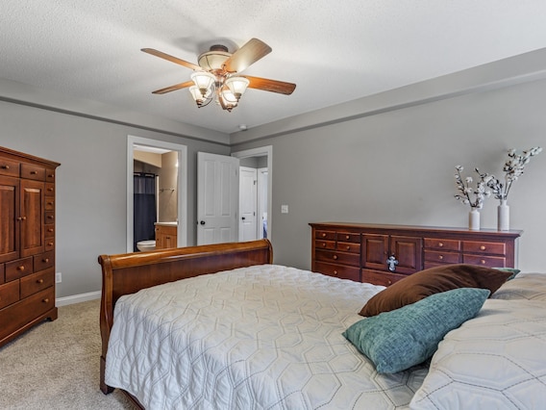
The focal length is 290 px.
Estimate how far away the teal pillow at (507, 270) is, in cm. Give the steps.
Endpoints: (494, 268), (520, 271)
Actual size ≈ 13.3 cm
Size in the image = √((520 − 494)² + (271 − 268)²) = 26 px
Distance from the camera = focal length × actual size / size in the image = 290 × 13.3 / 26 = 148.3 cm
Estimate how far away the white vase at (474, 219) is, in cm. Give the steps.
Endpoints: (474, 208), (474, 230)
Actual size ≈ 19.7 cm
Size in the image = 230 − 208 = 22 px
Distance from the camera = focal length × actual size / size in the image = 290 × 19.7 / 22 = 259.7 cm
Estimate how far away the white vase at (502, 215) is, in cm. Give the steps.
Endpoints: (503, 199), (503, 231)
Actual size ≈ 26.8 cm
Size in the image = 231 − 199 = 32 px
Distance from the camera = focal length × actual size / size in the image = 290 × 26.8 / 32 = 242.9 cm
